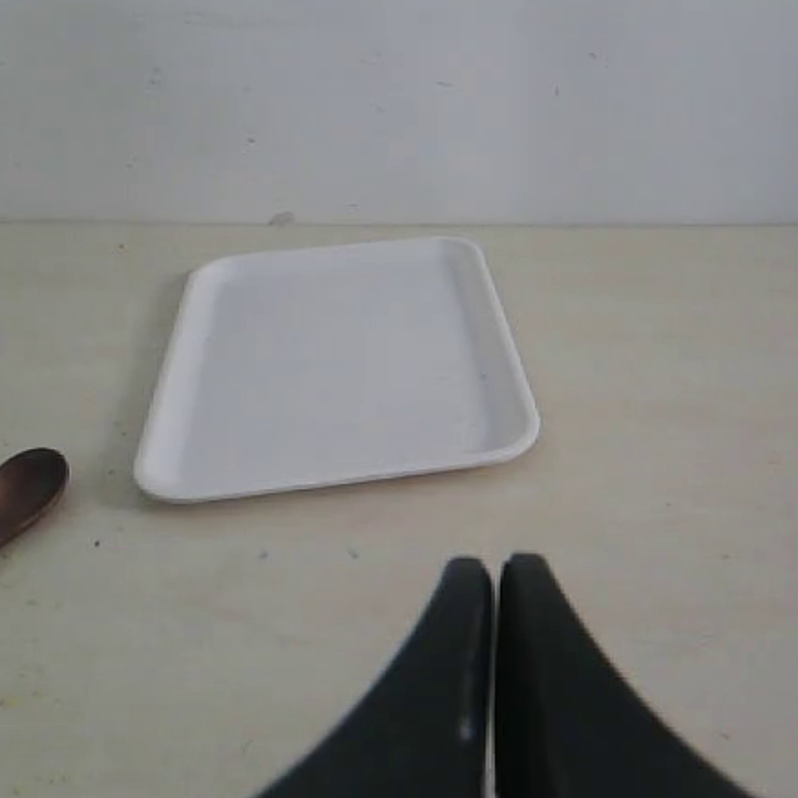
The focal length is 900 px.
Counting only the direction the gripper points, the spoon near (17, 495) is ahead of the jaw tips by 27.1 centimeters.
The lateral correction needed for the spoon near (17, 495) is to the left.
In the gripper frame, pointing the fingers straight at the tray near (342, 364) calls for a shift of 8.7 centimeters left and 10.1 centimeters down.
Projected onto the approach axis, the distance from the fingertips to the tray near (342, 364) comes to 39.0 centimeters.
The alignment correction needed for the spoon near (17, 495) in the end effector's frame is 21.8 centimeters left and 12.2 centimeters down.
